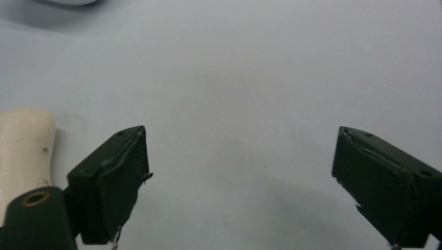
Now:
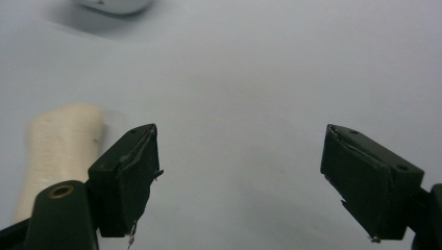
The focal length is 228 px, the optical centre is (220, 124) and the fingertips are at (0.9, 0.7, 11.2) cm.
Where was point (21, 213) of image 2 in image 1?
out of view
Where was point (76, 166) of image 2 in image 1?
[17, 181]
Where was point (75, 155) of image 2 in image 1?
[16, 169]
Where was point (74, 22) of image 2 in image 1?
[24, 17]
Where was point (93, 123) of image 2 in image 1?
[42, 129]
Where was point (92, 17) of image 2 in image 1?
[44, 10]
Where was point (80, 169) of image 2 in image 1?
[22, 185]
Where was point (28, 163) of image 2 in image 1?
out of view
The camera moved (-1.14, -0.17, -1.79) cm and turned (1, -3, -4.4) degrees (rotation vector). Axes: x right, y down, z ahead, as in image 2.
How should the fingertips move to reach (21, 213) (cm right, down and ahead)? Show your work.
Match in image 1: out of view, so can't triangulate
Depth ~ 12.3 cm
Right of the camera ~ -10.9 cm
Down from the camera ~ 4.8 cm
Offset = (right, down, depth) - fingertips = (-10.9, 4.8, 12.3) - (0.9, 0.7, 11.2) = (-11.8, 4.1, 1.1) cm
Between the fingers? no
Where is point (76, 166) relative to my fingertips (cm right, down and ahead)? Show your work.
Match in image 1: (17, 181)
Lens distortion: small
Corrected for the turn = (17, 181) rotated by (-1, 3, 4.4) degrees = (33, 168)
Parallax in x = 33 - 76 = -43 px
Pixels from centre = 33 - 220 = -187 px
Depth = (focal length * move right - pixels from centre * move ahead) / parallax = (228 * (-1.14) - (-187) * (-1.79)) / (-43) = (-259.92 - 334.73) / (-43) = -594.65 / (-43) = 13.8 cm
Right of the camera = (x - centre x) * depth / focal length = (76 - 220) * 13.8 / 228 = -8.7 cm
Down from the camera = (y - centre y) * depth / focal length = (166 - 124) * 13.8 / 228 = 2.5 cm
Offset = (right, down, depth) - fingertips = (-8.7, 2.5, 13.8) - (0.9, 0.7, 11.2) = (-9.6, 1.8, 2.6) cm
Between the fingers? no
